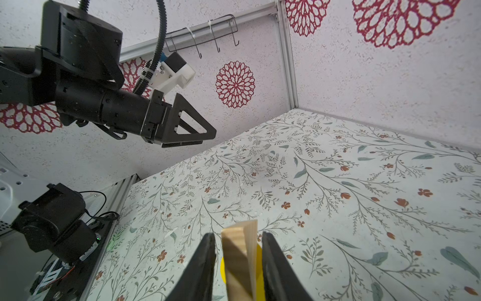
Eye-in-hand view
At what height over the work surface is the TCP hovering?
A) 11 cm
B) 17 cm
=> B) 17 cm
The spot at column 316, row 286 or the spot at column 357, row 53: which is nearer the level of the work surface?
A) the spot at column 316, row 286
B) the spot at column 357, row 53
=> A) the spot at column 316, row 286
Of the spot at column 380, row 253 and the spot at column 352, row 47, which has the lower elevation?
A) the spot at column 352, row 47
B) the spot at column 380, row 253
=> B) the spot at column 380, row 253
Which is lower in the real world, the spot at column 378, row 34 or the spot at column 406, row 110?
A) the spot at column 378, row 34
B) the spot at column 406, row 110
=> B) the spot at column 406, row 110
